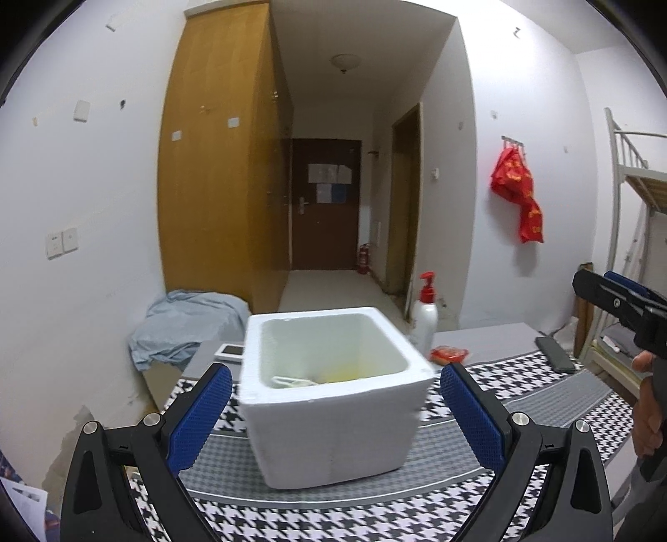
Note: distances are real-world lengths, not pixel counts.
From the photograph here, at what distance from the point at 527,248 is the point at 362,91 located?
8.998 ft

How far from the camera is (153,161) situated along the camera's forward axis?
3.465ft

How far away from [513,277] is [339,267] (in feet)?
9.399

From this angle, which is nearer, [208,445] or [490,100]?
[208,445]

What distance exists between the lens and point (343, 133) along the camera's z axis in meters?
3.370

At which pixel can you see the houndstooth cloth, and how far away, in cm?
[521,400], 35.4 cm

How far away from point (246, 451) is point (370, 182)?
3.909 metres

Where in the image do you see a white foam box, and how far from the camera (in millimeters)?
(334, 396), 194 millimeters

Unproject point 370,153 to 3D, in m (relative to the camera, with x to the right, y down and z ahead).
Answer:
(0.499, -1.926, 3.228)

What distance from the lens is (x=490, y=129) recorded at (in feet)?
3.613

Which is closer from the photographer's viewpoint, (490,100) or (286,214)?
(490,100)

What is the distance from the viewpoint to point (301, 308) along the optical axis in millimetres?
2612

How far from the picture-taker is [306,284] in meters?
3.364

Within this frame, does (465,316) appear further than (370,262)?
No

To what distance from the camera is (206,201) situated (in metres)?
1.226

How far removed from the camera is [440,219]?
5.608 feet

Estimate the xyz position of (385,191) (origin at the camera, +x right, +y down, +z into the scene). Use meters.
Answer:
(0.618, -1.215, 2.968)

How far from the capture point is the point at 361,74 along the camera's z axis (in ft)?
6.799

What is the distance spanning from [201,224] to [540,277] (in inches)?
89.88

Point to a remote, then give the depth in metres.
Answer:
(229, 352), 0.494 metres
